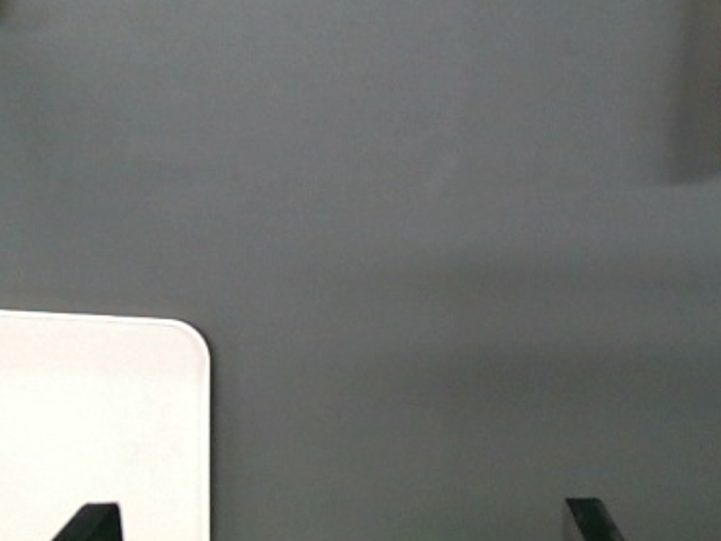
[request] Pick the farther one: point [135, 20] or point [302, 516]. Answer in a sentence.
[reply] When point [135, 20] and point [302, 516] are compared by camera distance, the farther is point [302, 516].
[request] Let me check the distance from point [261, 261] to point [261, 357]. Answer in a sentence.
[reply] Between point [261, 261] and point [261, 357], the distance is 81mm.
[request] Tell me how far it is between point [694, 292] and point [39, 215]. Answer in a sentence.
[reply] A string stretched from point [694, 292] to point [39, 215] would measure 532mm.
[request] Compute the norm of the vector from point [135, 20] to point [218, 150]. Answer in a sentence.
[reply] The straight-line distance between point [135, 20] and point [218, 150] is 112mm.
[request] Please report the distance between the lens and point [694, 292]. Answer in a sentence.
[reply] The distance between the lens and point [694, 292] is 611mm.
[request] What's the distance to point [218, 150] from the camera position? Answer in a sentence.
[reply] Along the camera's viewing axis, point [218, 150] is 587mm out.
